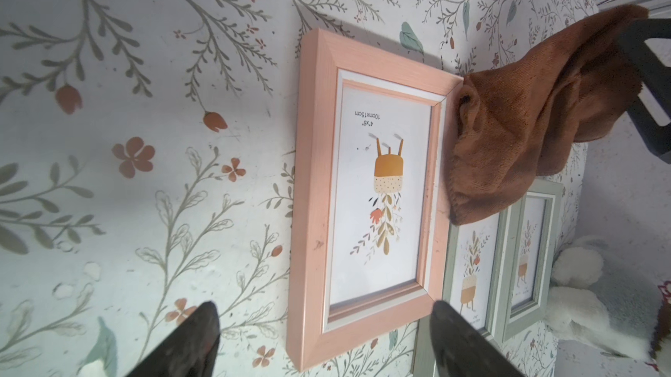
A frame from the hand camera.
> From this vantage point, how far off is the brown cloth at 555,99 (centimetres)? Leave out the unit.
22.9
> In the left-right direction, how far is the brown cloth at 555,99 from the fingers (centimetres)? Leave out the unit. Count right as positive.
+19.9
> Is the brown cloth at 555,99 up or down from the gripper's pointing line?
up
